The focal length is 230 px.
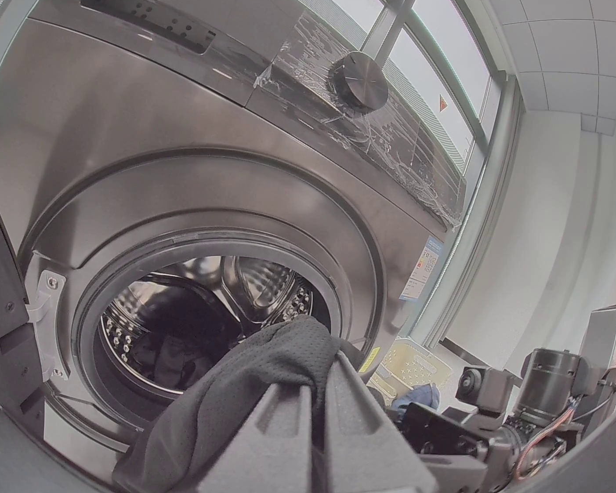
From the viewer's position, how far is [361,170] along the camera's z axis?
0.219 m

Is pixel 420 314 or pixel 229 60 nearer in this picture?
pixel 229 60

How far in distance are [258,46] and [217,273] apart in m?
0.445

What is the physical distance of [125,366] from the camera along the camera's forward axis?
247 millimetres

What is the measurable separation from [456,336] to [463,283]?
1.887 ft

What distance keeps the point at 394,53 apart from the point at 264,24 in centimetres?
137.1

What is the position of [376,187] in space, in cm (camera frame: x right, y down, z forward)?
(7.5, -6.3, 23.7)

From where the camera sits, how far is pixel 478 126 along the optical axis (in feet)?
5.210

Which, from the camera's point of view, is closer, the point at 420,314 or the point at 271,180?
the point at 271,180

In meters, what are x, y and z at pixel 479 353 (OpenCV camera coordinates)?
(1.625, 1.057, 1.763)

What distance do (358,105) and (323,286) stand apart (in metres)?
0.190

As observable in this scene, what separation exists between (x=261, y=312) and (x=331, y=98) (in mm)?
554

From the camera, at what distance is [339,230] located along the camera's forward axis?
247mm

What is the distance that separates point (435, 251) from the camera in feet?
1.140

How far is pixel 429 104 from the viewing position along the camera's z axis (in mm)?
1271

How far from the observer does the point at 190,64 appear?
121mm

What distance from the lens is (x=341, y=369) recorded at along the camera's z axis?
7.8 centimetres

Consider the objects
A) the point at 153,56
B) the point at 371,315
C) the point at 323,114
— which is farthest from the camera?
the point at 371,315

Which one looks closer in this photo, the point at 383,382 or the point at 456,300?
the point at 383,382

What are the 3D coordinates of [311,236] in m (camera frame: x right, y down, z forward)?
(0.003, -0.010, 0.236)

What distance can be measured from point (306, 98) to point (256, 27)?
0.070 metres

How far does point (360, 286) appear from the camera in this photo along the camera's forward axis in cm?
29.6

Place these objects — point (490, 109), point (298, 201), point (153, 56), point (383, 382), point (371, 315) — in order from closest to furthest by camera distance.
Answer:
point (153, 56) < point (298, 201) < point (371, 315) < point (383, 382) < point (490, 109)
